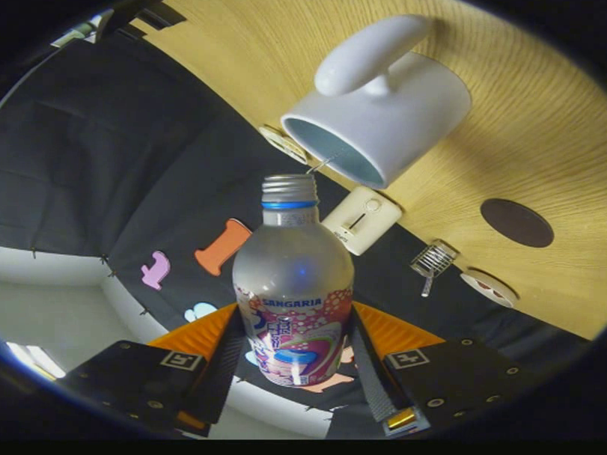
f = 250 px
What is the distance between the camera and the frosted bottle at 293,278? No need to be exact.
10 centimeters.
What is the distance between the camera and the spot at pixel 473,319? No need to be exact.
77 centimeters.
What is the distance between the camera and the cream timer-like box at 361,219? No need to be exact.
50 centimeters.
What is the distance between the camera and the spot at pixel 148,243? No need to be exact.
99 centimeters.
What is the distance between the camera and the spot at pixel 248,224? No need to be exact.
91 centimeters.
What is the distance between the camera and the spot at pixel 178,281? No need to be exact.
98 centimeters.
